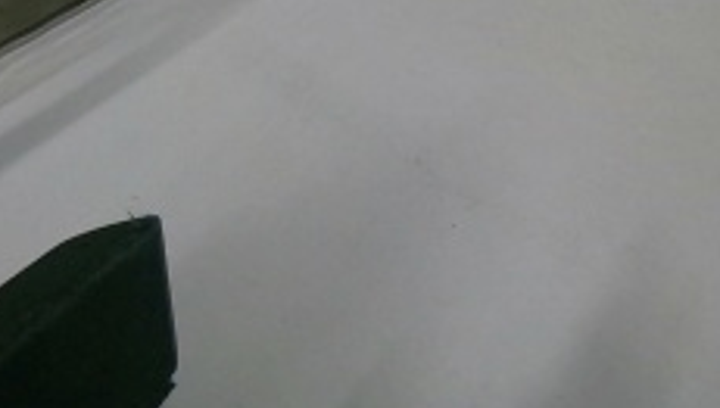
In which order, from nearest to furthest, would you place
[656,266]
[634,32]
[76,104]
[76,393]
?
[76,393], [656,266], [76,104], [634,32]

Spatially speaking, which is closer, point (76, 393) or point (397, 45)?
point (76, 393)

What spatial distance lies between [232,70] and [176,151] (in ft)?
0.098

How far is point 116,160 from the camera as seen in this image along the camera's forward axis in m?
0.169

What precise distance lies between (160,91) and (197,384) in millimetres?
80

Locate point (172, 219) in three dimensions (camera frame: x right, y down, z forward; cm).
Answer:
(-4.2, 0.3, 16.0)

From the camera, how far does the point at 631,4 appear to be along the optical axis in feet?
0.680

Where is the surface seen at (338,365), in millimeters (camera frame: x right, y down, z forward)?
(-4, 33, 140)

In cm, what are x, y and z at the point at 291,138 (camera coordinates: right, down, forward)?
(-1.7, -1.7, 17.4)

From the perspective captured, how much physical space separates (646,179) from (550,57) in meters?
0.048

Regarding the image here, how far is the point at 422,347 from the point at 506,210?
0.041 meters

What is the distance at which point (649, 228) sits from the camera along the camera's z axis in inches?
6.27

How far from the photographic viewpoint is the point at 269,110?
17.9 centimetres

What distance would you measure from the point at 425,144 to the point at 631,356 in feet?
0.234

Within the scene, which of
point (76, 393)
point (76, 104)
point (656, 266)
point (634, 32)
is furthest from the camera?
point (634, 32)

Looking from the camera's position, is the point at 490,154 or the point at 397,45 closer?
the point at 490,154

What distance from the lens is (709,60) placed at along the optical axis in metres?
0.193

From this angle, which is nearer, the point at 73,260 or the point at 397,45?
the point at 73,260

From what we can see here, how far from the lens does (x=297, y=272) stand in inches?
5.99

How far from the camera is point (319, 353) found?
14.2 centimetres

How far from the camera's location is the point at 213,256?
15.4 cm

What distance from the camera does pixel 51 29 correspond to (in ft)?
0.635
